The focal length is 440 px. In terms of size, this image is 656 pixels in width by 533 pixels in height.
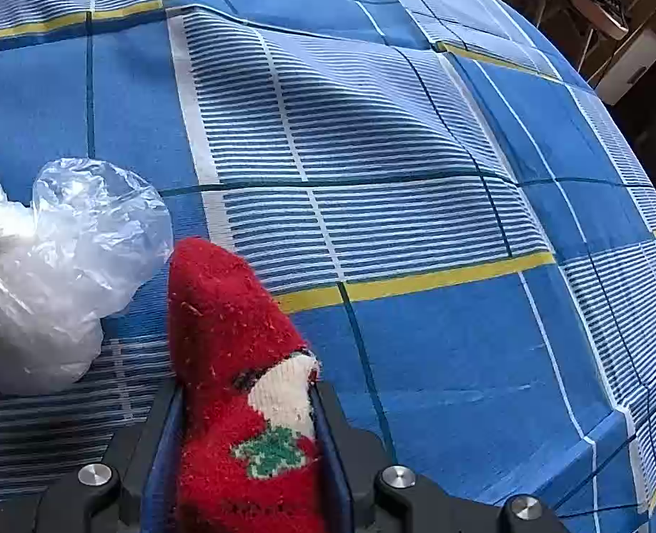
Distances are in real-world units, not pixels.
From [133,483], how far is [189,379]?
41 mm

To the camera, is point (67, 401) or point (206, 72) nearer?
point (67, 401)

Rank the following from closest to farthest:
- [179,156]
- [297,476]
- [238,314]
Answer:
1. [297,476]
2. [238,314]
3. [179,156]

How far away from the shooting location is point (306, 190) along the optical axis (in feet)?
0.559

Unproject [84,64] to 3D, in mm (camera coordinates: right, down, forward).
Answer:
(-103, -91, 158)

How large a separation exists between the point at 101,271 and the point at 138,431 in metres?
0.038

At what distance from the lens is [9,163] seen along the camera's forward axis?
0.127 metres

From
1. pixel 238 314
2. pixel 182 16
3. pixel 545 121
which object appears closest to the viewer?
pixel 238 314

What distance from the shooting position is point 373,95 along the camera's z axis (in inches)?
8.15

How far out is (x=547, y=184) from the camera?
0.802ft

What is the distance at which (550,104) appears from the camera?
0.999 feet

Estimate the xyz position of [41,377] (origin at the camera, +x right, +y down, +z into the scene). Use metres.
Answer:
(-0.069, 0.028, 0.089)

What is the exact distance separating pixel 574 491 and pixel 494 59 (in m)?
0.292

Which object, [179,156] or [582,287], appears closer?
[179,156]

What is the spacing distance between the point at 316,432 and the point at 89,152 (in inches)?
4.99

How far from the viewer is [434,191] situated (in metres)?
0.196

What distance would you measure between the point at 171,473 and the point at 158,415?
0.049 ft

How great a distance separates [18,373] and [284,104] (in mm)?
149

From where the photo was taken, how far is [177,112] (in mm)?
165

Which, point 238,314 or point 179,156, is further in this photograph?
point 179,156

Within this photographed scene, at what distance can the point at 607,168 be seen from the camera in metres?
0.303

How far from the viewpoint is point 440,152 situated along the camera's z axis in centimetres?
20.9

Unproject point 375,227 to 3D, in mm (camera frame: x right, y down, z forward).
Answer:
(19, -15, 175)
